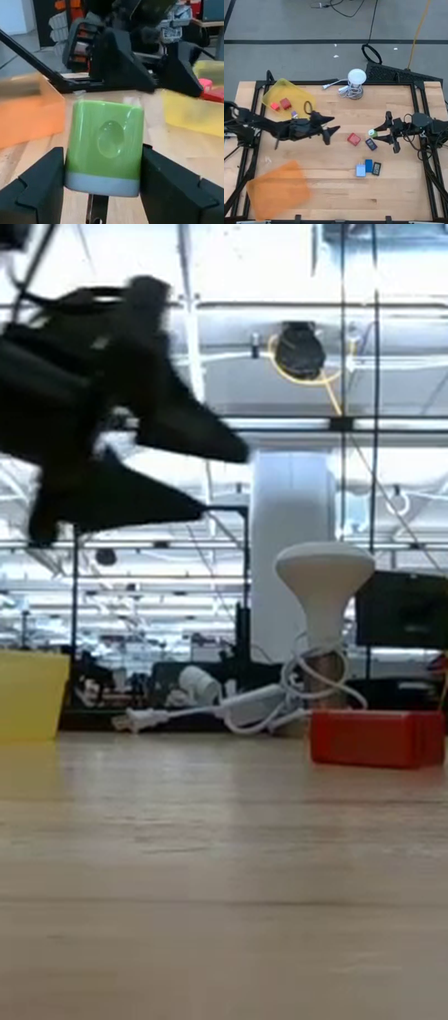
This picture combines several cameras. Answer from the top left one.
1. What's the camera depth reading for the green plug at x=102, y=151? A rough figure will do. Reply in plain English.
The camera is 94 mm from the green plug at x=102, y=151.
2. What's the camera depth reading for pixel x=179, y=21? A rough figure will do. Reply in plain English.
The camera is 2095 mm from pixel x=179, y=21.
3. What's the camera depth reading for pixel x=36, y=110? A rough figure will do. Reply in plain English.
The camera is 456 mm from pixel x=36, y=110.
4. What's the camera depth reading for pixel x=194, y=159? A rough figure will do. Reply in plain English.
The camera is 416 mm from pixel x=194, y=159.
